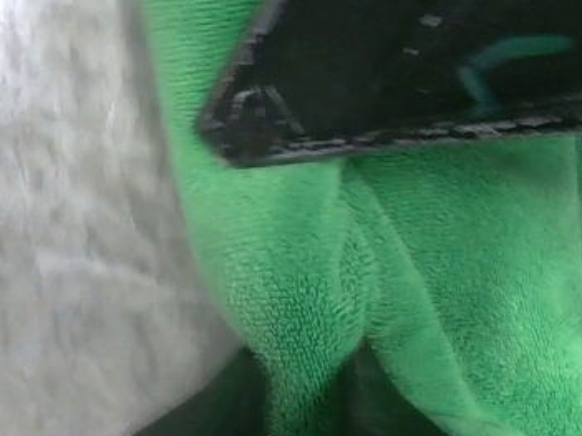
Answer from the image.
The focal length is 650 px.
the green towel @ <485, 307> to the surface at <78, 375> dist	9.6 centimeters
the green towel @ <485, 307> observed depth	14.6 centimeters
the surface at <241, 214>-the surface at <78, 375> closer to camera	the surface at <241, 214>
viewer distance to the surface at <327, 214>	13.1 centimeters
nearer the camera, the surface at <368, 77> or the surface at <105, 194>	the surface at <368, 77>
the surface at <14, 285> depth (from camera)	14.9 centimeters
